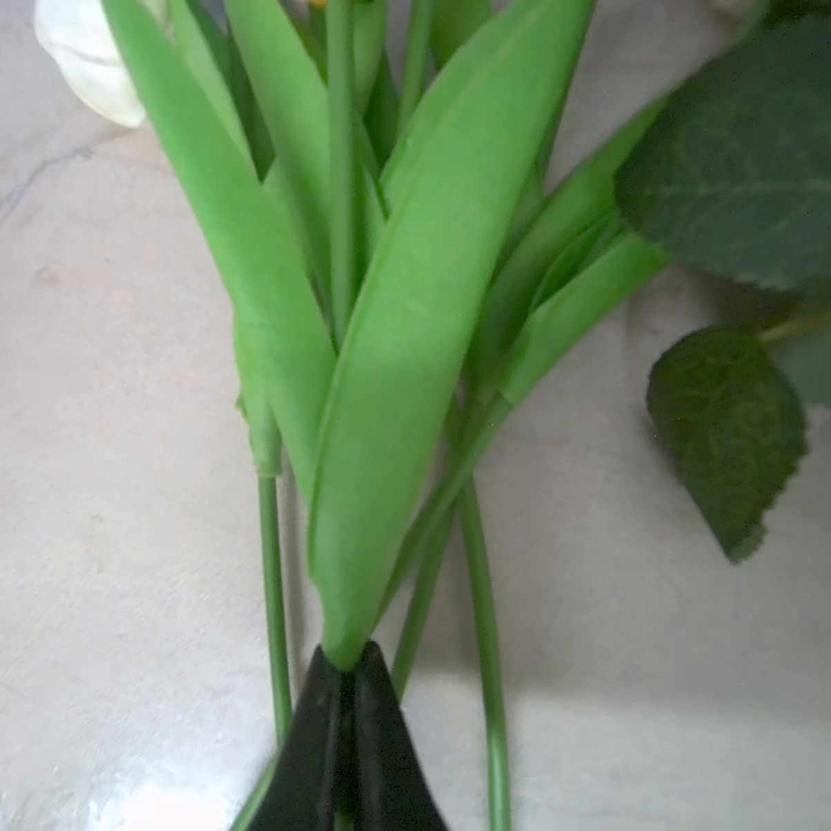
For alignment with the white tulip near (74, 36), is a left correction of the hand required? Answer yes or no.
yes
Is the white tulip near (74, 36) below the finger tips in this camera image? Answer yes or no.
no
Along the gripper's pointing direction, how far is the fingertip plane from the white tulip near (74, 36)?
3.3 in
